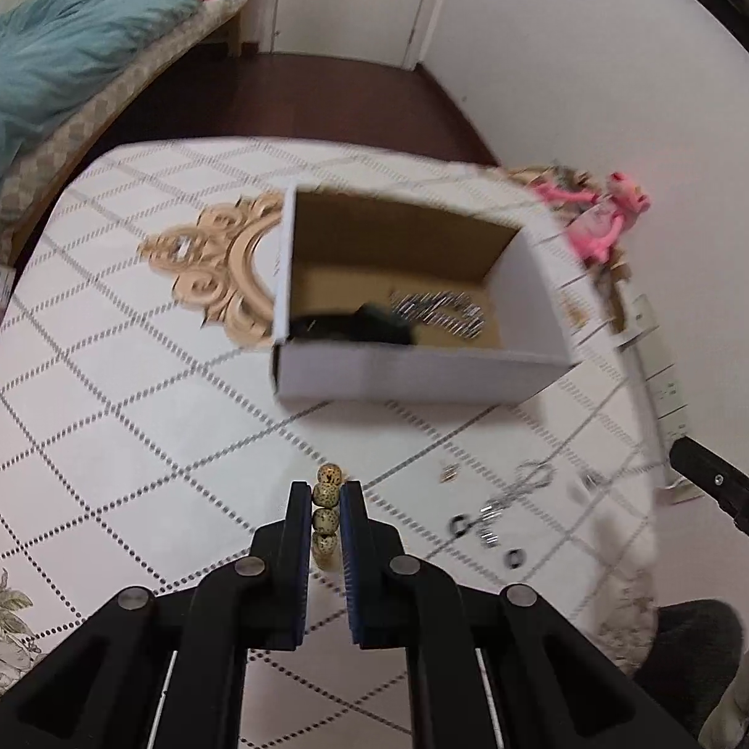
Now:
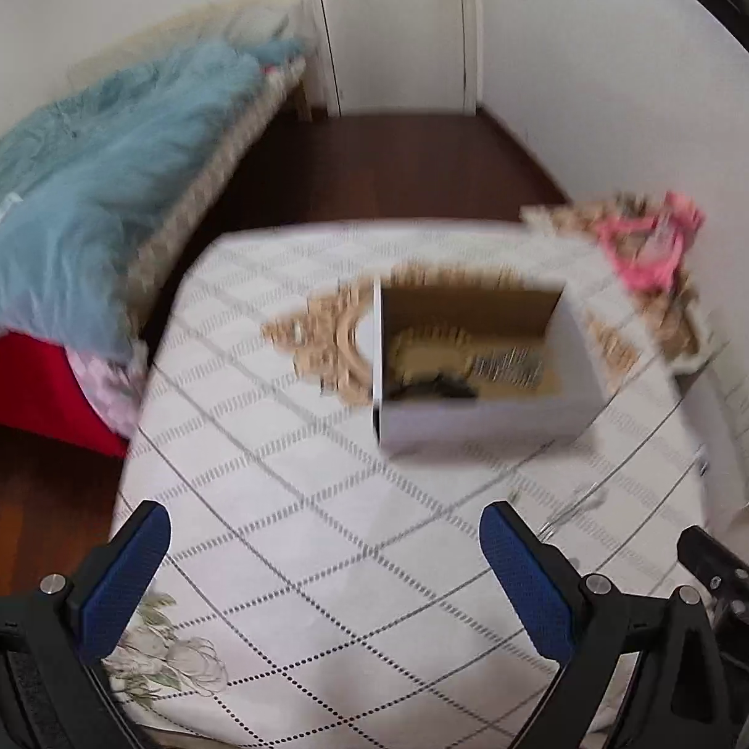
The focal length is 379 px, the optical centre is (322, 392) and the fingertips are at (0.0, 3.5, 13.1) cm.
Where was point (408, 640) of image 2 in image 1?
[318, 656]
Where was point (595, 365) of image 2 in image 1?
[558, 315]
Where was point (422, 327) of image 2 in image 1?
[338, 256]
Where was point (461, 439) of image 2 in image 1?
[383, 395]
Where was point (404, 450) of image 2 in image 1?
[309, 406]
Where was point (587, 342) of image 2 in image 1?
[547, 288]
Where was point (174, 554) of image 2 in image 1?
[23, 538]
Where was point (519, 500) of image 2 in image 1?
[454, 476]
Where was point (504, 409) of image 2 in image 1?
[439, 361]
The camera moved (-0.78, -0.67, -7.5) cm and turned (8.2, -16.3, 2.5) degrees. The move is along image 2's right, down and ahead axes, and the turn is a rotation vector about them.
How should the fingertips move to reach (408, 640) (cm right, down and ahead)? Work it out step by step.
Match in image 1: (318, 656)
Lens distortion: significant, but it mostly cancels in the depth
With the camera's turn undone = (318, 656) rotated by (-8.2, 16.3, -2.5) degrees = (451, 759)
Shift in y = 759 - 640 = 119 px
Pixels from centre = 759 - 392 = 367 px
Depth = (focal length * move down - pixels from centre * move ahead) / shift = (379 * (-0.67) - 367 * (-7.5)) / 119 = (-253.93 - (-2752.5)) / 119 = 2498.57 / 119 = 21.0 cm
Right of the camera ~ 5.7 cm
Down from the camera ~ 16.6 cm
Offset = (right, down, depth) - fingertips = (5.7, 16.6, 21.0) - (0.0, 3.5, 13.1) = (5.7, 13.1, 7.9) cm
If I closed now, would that point be between the fingertips? no
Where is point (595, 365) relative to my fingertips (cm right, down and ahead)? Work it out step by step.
Match in image 1: (558, 315)
Lens distortion: too large to triangulate
Depth ~ 23.5 cm
Right of the camera ~ 21.0 cm
Down from the camera ~ -2.1 cm
Offset = (right, down, depth) - fingertips = (21.0, -2.1, 23.5) - (0.0, 3.5, 13.1) = (21.0, -5.6, 10.4) cm
If I closed now, would that point be between the fingertips? no
